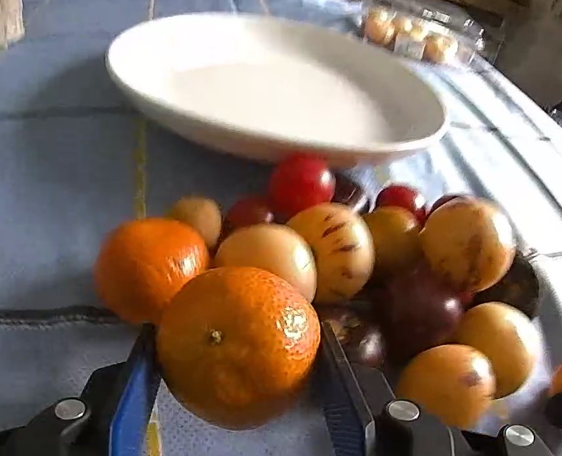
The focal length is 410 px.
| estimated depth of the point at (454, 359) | 14.0 centimeters. |
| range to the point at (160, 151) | 24.0 centimeters. |
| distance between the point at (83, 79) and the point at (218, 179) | 16.4 centimeters. |
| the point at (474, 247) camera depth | 15.9 centimeters. |
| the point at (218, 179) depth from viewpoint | 23.2 centimeters. |
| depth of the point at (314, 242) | 16.6 centimeters. |
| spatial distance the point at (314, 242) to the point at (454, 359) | 7.4 centimeters. |
